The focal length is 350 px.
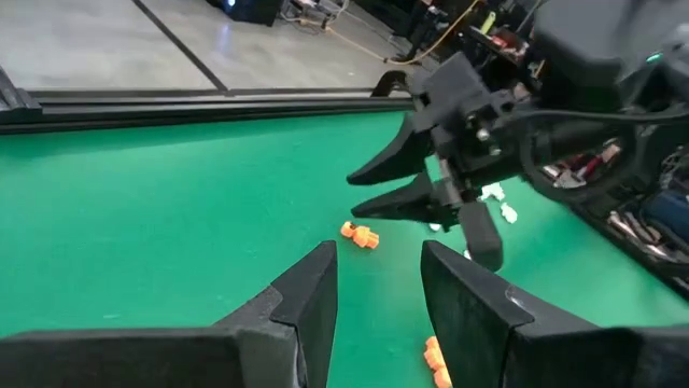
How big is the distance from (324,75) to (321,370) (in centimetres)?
300.5

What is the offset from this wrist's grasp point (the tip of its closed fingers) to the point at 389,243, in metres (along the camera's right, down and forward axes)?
(0.030, 0.024, 0.228)

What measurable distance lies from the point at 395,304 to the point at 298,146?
0.679 feet

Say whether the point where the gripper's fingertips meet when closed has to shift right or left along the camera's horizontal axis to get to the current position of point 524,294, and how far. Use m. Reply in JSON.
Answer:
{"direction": "right", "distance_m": 0.026}

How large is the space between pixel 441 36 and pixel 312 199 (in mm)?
3996

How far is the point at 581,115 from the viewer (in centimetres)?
22.9

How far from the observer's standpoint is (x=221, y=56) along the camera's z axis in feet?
7.562

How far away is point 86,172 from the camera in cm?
24.8

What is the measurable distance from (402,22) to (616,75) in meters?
4.699

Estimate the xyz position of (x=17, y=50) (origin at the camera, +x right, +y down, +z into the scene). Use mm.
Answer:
(-1432, -645, 1501)

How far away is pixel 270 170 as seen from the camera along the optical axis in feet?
1.121

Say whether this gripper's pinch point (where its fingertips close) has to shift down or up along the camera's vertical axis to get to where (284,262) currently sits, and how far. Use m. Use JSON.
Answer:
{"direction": "down", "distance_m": 0.030}

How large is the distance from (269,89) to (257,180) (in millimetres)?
2065

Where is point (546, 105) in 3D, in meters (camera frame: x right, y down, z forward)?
(0.138, -0.065, 0.241)

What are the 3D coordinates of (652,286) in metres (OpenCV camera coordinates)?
(0.489, 0.140, 0.552)

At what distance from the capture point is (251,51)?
2599 millimetres

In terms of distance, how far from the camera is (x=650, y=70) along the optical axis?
0.690 ft

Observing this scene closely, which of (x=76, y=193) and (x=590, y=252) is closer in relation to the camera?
(x=76, y=193)

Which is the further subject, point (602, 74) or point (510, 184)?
point (510, 184)

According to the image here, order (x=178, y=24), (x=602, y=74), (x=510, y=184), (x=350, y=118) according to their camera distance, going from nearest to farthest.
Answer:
(x=602, y=74) → (x=350, y=118) → (x=510, y=184) → (x=178, y=24)

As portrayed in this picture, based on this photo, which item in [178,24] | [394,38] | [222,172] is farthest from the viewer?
[394,38]

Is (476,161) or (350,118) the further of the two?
(350,118)

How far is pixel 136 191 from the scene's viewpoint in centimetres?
25.5

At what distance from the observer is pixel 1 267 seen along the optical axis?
7.18 inches

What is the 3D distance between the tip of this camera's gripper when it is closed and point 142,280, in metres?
0.169

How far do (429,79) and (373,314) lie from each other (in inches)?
7.66

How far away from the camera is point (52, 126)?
0.853 feet
